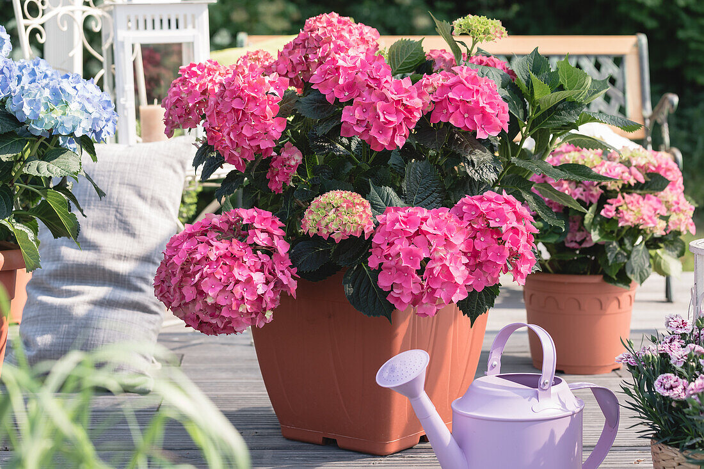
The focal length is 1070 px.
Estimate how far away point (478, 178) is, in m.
1.33
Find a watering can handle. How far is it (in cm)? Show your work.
Location: (609, 424)
Endpoints: (598, 466), (600, 386)
Size in pixels = sqrt((600 - 598)**2 + (466 - 386)**2) = 80 px
Actual size ~ 9.4 cm
Depth = focal length * actual size / size in pixels = 1070 * 9.4 / 80 = 125.7 cm
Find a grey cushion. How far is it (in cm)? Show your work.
Location: (109, 257)
Endpoints: (61, 356), (166, 141)
Size in pixels = sqrt((166 - 61)**2 + (356 - 141)**2) = 239 px
Actual size ~ 38.6 cm
Depth = focal length * actual size / size in pixels = 1070 * 38.6 / 239 = 172.8 cm
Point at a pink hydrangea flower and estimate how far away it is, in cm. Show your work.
Location: (226, 272)
Endpoints: (162, 301), (287, 242)
Size in pixels = sqrt((287 - 162)**2 + (301 - 242)**2) = 138 px
Actual size ~ 16.3 cm
Depth = focal length * actual size / size in pixels = 1070 * 16.3 / 138 = 126.4 cm
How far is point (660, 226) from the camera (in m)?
1.66
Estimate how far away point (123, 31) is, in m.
2.05
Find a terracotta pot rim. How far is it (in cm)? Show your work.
Location: (569, 279)
Endpoints: (526, 278), (637, 285)
Size in pixels = sqrt((637 - 526)**2 + (285 - 278)**2) = 111 px
Actual size ~ 17.9 cm
Depth = focal length * actual size / size in pixels = 1070 * 17.9 / 111 = 172.5 cm
